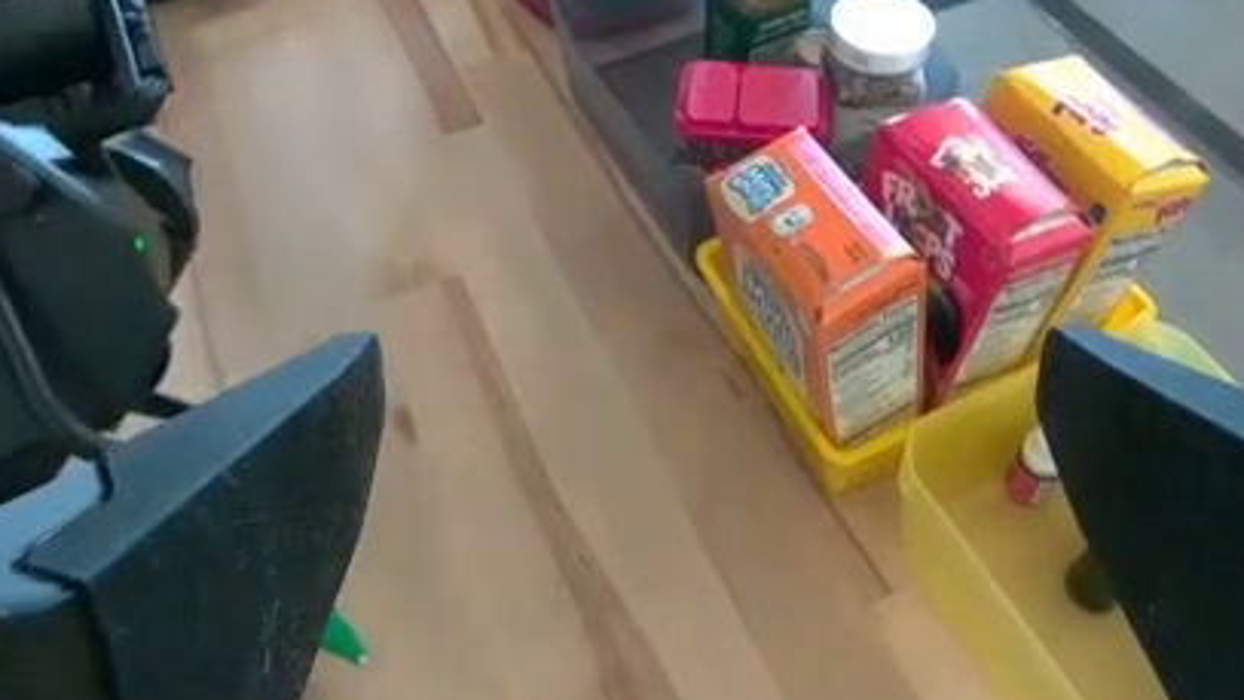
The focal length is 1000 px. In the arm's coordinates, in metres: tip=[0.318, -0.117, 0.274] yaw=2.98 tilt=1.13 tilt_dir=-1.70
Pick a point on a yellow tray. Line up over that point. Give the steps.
Yellow tray: at (848, 466)
Going straight down, the gripper lands: below the picture
Error right in the picture ≈ 0.049 m
Error up in the picture ≈ 0.121 m
Picture right, in the arm's axes = (cos(yaw), sin(yaw)) = (cos(2.98), sin(2.98)) = (-0.987, 0.161)
Picture up, in the arm's axes = (-sin(yaw), cos(yaw)) = (-0.161, -0.987)
Move = error right × picture right + error up × picture up = 0.049 × (-0.987, 0.161) + 0.121 × (-0.161, -0.987) = (-0.068, -0.112) m
Target = tip + move = (0.318, -0.117) + (-0.068, -0.112) = (0.250, -0.229) m
Length of the move = √((-0.068)² + (-0.112)²) = 0.131 m
Lined up before the move (within 0.02 m)? 0.131 ≥ 0.02, so no
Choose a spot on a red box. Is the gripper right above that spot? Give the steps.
Red box: at (997, 233)
Going straight down, the gripper lands: below the picture
Error right in the picture ≈ 0.096 m
Error up in the picture ≈ 0.161 m
Picture right, in the arm's axes = (cos(yaw), sin(yaw)) = (cos(2.98), sin(2.98)) = (-0.987, 0.161)
Picture up, in the arm's axes = (-sin(yaw), cos(yaw)) = (-0.161, -0.987)
Move = error right × picture right + error up × picture up = 0.096 × (-0.987, 0.161) + 0.161 × (-0.161, -0.987) = (-0.121, -0.143) m
Target = tip + move = (0.318, -0.117) + (-0.121, -0.143) = (0.197, -0.260) m
Length of the move = √((-0.121)² + (-0.143)²) = 0.187 m
Lined up (within 0.02 m)? 0.187 ≥ 0.02, so no
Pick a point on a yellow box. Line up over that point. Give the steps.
Yellow box: at (1126, 172)
Going straight down, the gripper lands: below the picture
Error right in the picture ≈ 0.144 m
Error up in the picture ≈ 0.184 m
Picture right, in the arm's axes = (cos(yaw), sin(yaw)) = (cos(2.98), sin(2.98)) = (-0.987, 0.161)
Picture up, in the arm's axes = (-sin(yaw), cos(yaw)) = (-0.161, -0.987)
Move = error right × picture right + error up × picture up = 0.144 × (-0.987, 0.161) + 0.184 × (-0.161, -0.987) = (-0.172, -0.158) m
Target = tip + move = (0.318, -0.117) + (-0.172, -0.158) = (0.146, -0.275) m
Length of the move = √((-0.172)² + (-0.158)²) = 0.234 m
Lined up before the move (within 0.02 m)? 0.234 ≥ 0.02, so no
